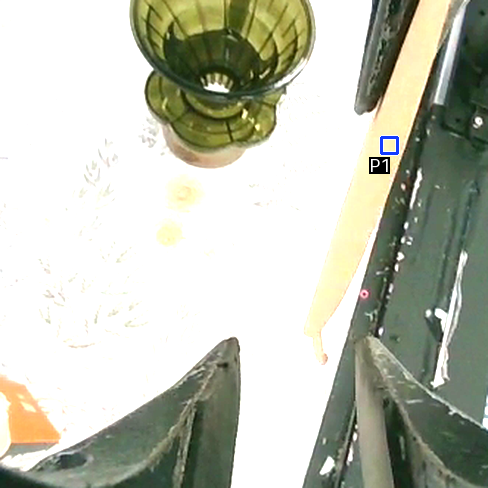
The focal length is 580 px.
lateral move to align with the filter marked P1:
2 cm right.
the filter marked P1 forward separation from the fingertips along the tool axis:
3 cm.
